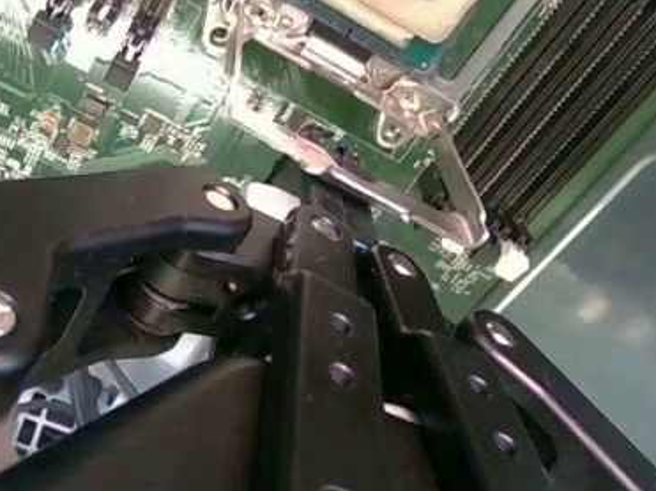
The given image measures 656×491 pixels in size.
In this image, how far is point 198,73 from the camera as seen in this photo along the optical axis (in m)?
0.188

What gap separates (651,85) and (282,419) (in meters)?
0.170

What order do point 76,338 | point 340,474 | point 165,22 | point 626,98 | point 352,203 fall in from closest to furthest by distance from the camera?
point 340,474, point 76,338, point 352,203, point 165,22, point 626,98

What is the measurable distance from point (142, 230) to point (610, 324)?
14.2 centimetres

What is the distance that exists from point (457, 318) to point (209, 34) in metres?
0.128

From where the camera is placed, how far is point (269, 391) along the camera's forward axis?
3.18 inches

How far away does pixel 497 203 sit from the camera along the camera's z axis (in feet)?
0.708

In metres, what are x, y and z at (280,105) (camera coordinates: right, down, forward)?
(-0.013, -0.039, 0.195)

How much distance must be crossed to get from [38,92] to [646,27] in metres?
0.165

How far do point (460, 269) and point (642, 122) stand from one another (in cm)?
6.9

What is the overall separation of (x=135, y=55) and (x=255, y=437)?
0.137 meters

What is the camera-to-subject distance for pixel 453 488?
83 millimetres

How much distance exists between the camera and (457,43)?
18.7 cm

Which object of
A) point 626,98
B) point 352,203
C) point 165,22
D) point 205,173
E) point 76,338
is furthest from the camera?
point 626,98

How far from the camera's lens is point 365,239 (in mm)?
141

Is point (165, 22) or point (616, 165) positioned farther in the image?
point (616, 165)

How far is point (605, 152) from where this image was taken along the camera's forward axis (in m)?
0.211

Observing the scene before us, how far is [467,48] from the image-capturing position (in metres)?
0.188

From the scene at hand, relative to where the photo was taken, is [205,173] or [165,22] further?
[165,22]

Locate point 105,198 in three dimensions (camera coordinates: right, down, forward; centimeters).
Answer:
(-3.1, -0.7, 9.6)

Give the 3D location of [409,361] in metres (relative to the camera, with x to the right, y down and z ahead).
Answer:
(0.012, 0.017, 0.103)

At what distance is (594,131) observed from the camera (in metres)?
0.206

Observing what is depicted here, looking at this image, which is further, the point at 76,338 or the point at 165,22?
the point at 165,22
